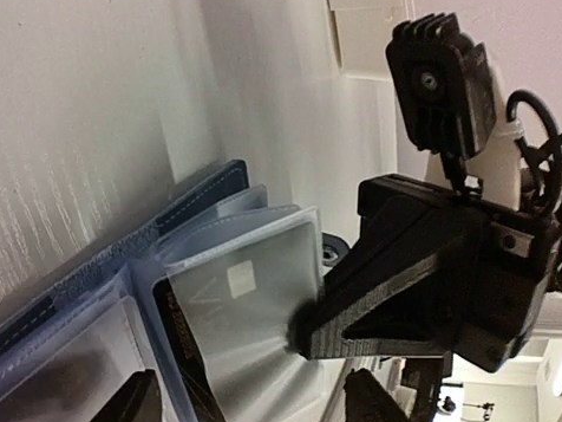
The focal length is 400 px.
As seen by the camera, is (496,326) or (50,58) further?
(496,326)

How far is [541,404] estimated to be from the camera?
4.180m

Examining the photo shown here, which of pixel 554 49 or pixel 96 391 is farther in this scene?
pixel 554 49

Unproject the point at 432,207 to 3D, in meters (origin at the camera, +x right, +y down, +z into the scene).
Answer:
(0.062, -0.001, 0.157)

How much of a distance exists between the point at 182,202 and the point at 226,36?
0.249ft

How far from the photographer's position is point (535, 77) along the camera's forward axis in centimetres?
58.1

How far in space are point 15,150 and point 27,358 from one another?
0.173 ft

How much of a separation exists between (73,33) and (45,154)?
34mm

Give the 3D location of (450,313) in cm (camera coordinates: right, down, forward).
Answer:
(7.4, 4.5, 16.2)

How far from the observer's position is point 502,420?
4273 millimetres

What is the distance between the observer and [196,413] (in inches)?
4.65

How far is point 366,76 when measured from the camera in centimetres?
31.9

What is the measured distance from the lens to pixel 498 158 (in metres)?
0.157

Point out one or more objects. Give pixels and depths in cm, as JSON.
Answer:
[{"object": "credit card", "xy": [194, 381], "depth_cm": 11.4}]

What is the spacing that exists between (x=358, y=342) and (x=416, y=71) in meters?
0.105

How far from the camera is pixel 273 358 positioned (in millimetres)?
132

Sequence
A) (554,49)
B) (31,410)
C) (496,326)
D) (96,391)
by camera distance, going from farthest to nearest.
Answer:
(554,49) > (496,326) > (96,391) > (31,410)

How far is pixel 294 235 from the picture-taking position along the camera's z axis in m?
0.130
